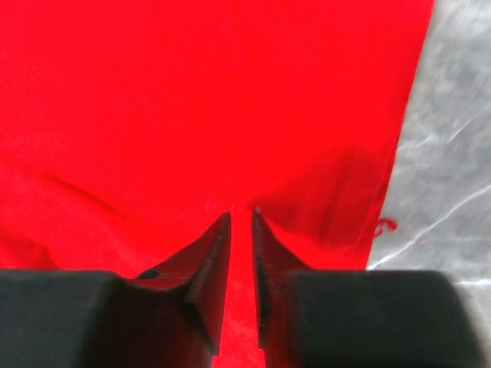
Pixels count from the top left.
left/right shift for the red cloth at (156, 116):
left by 4.2 centimetres
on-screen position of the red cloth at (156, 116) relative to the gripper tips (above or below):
above
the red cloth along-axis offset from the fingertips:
3.8 centimetres
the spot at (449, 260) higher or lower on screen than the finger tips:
lower
